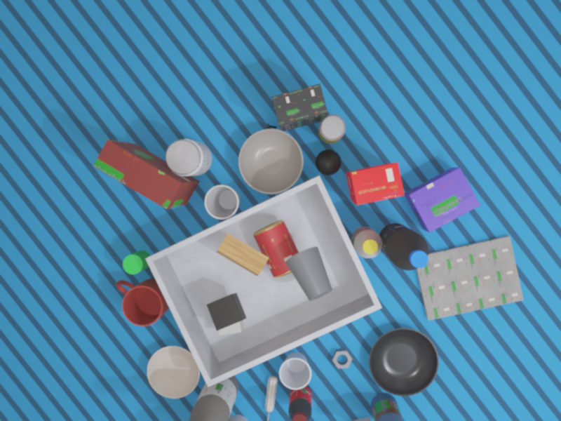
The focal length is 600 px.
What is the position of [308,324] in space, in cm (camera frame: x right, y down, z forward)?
(6.2, 25.3, 134.3)

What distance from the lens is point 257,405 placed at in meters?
1.391

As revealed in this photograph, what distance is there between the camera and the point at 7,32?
4.477 ft

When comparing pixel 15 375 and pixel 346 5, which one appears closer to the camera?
pixel 346 5

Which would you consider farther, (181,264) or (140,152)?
(181,264)

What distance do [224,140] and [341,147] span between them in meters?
0.262

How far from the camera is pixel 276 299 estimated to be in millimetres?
1370

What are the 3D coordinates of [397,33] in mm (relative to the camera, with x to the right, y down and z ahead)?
(255, -387, 1322)

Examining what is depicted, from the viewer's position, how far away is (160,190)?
1173 millimetres

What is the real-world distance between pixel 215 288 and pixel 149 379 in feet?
0.829

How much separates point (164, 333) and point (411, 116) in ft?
2.441

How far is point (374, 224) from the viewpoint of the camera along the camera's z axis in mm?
1351

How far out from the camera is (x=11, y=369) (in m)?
1.414

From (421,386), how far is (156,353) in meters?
0.595

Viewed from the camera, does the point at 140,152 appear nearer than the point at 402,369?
Yes

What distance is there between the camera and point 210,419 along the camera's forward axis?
45.84 inches

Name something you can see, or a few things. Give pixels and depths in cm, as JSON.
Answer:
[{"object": "box", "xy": [442, 199], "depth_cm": 126.7}, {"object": "cup", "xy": [221, 201], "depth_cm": 136.1}, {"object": "ball", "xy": [328, 162], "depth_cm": 129.1}, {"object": "book", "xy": [470, 278], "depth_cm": 133.5}]

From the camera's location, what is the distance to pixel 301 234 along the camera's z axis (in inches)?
53.45
